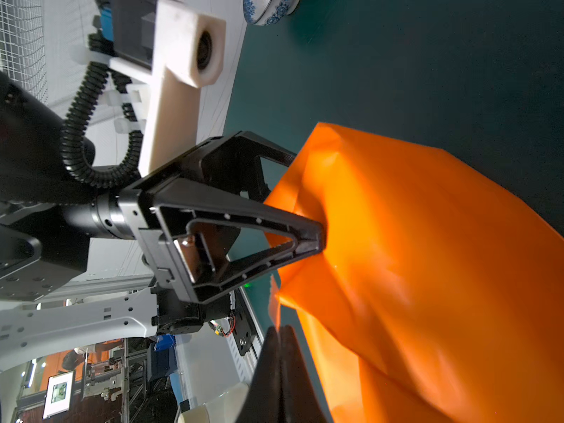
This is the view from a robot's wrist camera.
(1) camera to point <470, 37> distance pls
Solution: 18.1 centimeters from the camera.
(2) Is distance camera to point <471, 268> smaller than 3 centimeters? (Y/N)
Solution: N.
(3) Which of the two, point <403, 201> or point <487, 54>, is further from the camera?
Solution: That's point <487, 54>.
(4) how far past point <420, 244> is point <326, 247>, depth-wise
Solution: by 3.1 centimeters
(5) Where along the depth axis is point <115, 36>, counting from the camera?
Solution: Estimated at 11.6 centimeters.
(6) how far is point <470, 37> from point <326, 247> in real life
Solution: My estimate is 19.9 centimeters.
